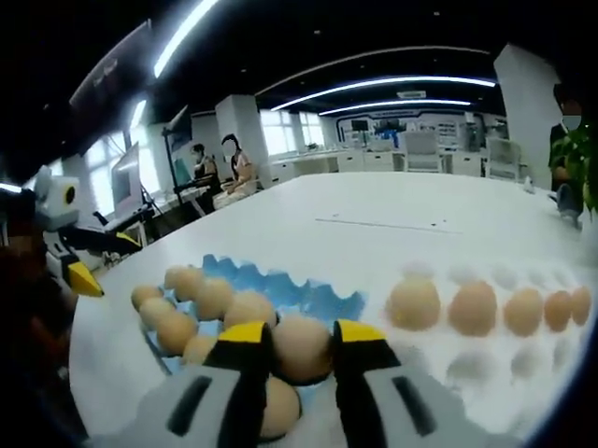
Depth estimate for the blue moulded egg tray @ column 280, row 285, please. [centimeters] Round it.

19 cm

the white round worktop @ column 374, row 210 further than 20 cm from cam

yes

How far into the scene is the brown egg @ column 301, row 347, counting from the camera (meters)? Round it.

0.09 m

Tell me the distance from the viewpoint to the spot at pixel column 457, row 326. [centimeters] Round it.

9 cm

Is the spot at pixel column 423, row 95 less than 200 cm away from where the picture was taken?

no

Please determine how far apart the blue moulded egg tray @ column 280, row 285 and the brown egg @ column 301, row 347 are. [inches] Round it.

4 in

